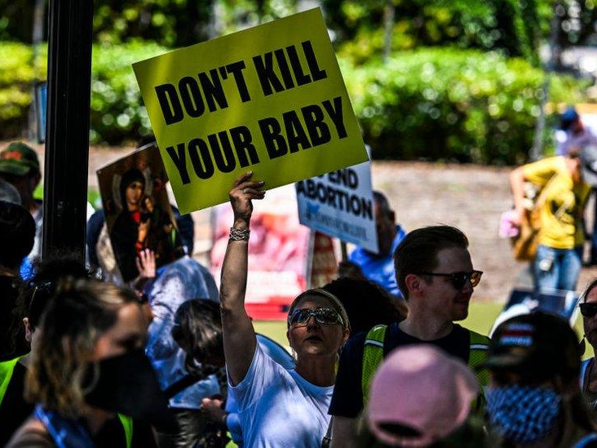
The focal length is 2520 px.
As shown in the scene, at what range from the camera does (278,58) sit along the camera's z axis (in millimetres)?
9390

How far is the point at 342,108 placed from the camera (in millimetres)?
9518

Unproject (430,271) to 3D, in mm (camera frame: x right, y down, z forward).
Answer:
(430, 155, 8240)

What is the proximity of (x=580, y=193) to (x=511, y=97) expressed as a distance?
24.1m

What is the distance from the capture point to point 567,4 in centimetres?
5648

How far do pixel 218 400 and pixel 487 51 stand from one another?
2151 inches

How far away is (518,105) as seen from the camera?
45.2m

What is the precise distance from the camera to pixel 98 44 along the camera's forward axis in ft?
193

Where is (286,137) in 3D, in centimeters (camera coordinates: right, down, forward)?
(-4, -32, 927)

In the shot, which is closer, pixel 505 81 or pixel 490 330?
pixel 490 330

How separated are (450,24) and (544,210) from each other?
45.7 meters

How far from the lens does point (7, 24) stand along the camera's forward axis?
61707mm

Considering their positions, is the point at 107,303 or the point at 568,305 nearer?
the point at 107,303

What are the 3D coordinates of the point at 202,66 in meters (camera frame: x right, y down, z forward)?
(-0.35, -0.58, 9.29)

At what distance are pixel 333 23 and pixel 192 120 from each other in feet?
197

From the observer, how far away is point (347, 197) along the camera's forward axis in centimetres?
1586

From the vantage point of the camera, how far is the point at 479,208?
36844mm

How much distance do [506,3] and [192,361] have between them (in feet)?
171

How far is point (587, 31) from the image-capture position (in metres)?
60.1

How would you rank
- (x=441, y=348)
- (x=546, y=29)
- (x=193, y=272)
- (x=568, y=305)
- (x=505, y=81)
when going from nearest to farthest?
(x=441, y=348) < (x=193, y=272) < (x=568, y=305) < (x=505, y=81) < (x=546, y=29)

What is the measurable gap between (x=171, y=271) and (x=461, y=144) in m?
33.8

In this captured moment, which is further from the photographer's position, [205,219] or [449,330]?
[205,219]

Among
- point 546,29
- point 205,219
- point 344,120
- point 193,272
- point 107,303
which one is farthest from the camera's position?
point 546,29
